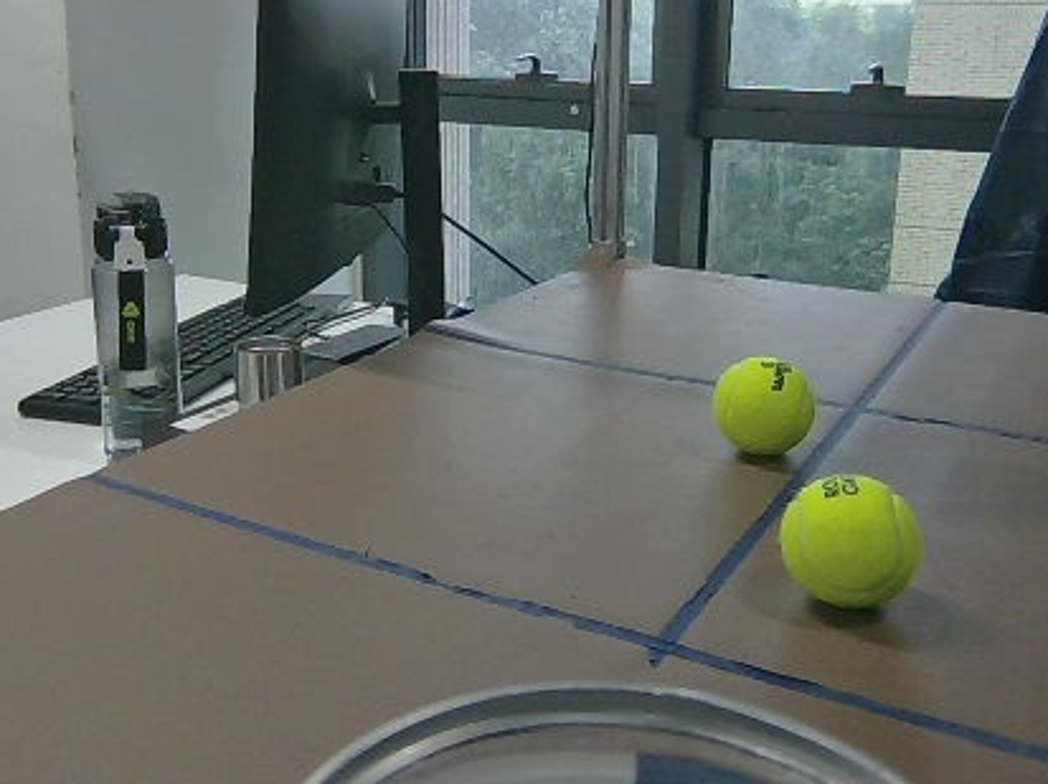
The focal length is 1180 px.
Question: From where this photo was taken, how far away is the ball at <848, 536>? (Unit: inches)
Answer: Around 22.8 inches

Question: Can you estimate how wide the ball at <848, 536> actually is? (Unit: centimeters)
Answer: Around 6.7 centimeters

